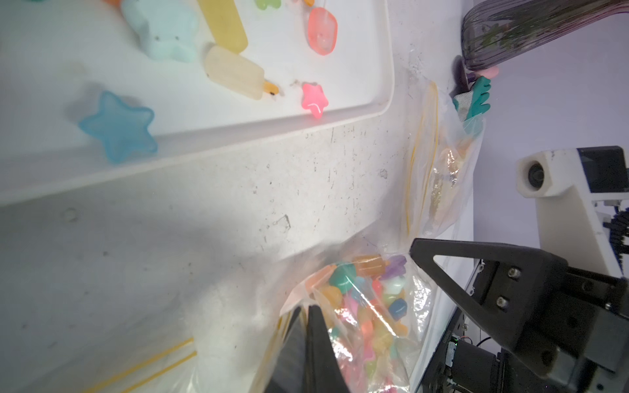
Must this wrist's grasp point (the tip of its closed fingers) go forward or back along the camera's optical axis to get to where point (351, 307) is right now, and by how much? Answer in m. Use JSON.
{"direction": "forward", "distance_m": 0.059}

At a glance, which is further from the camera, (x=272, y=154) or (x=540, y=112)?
(x=540, y=112)

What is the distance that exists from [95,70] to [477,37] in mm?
538

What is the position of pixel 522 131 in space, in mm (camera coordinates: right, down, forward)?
(471, -128, 488)

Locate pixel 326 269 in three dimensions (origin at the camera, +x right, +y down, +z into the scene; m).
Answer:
(0.012, 0.051, 0.158)

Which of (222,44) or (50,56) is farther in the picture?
(222,44)

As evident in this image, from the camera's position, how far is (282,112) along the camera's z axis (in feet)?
0.413

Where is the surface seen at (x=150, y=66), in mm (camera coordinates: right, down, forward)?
(-59, -45, 83)

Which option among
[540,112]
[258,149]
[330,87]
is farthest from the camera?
[540,112]

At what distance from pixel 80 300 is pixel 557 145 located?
28.20 inches

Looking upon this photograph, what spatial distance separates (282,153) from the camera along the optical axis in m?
0.131

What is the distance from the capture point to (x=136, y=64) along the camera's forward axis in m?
0.080

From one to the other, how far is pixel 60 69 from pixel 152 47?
2.6 cm

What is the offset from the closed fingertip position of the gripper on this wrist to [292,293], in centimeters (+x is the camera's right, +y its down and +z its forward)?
(-1.1, 0.9, 4.5)

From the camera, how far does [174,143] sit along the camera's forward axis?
0.088 meters

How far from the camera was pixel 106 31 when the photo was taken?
0.242 feet

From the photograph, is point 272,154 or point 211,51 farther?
point 272,154

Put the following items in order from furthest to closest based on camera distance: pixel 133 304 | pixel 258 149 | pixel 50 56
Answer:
pixel 258 149 → pixel 133 304 → pixel 50 56

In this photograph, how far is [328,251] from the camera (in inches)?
6.41

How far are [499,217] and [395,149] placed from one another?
0.501 meters

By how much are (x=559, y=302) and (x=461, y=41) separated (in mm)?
433

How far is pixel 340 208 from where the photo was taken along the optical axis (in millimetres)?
171

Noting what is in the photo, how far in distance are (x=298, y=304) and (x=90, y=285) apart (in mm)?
98

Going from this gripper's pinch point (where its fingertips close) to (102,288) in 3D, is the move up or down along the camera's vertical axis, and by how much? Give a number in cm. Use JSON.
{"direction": "up", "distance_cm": 1.9}

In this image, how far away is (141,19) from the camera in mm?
73

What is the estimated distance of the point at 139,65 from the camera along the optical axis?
80 mm

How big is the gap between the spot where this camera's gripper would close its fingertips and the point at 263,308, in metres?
0.043
